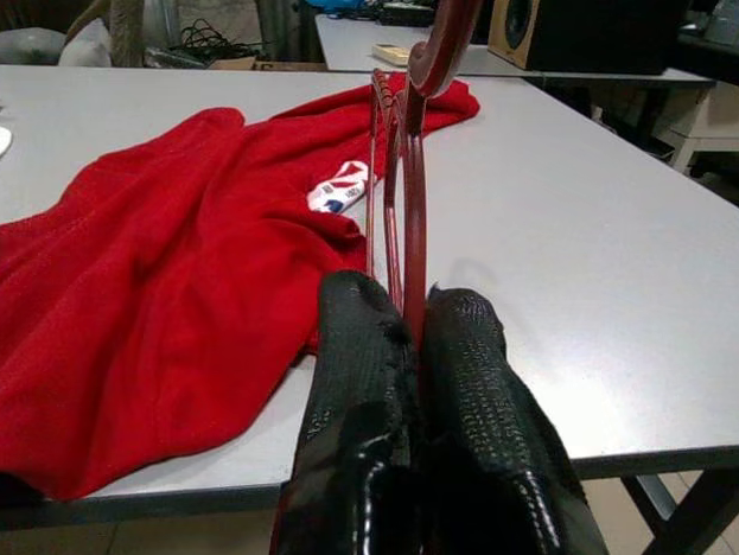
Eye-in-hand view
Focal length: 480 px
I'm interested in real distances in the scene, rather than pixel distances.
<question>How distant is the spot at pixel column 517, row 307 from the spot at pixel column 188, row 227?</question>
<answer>20.7 cm</answer>
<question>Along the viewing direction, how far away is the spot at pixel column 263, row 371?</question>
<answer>20.8 cm</answer>
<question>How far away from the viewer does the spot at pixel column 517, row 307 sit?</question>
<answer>27.6 cm</answer>
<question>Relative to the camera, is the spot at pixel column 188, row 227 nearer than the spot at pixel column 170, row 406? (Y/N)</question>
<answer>N</answer>
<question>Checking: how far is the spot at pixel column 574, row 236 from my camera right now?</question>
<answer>35.1 cm</answer>
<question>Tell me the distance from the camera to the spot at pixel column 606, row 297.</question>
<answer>29.0 cm</answer>
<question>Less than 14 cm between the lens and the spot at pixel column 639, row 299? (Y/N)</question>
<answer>N</answer>
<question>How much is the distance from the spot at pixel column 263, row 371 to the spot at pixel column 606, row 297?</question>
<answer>21.1 cm</answer>
